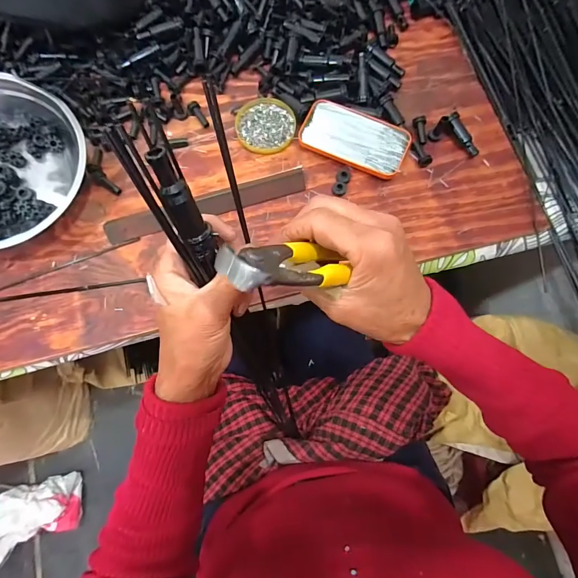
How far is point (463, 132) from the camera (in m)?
0.49
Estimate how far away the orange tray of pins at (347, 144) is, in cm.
48.9
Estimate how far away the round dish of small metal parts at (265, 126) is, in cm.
50.8
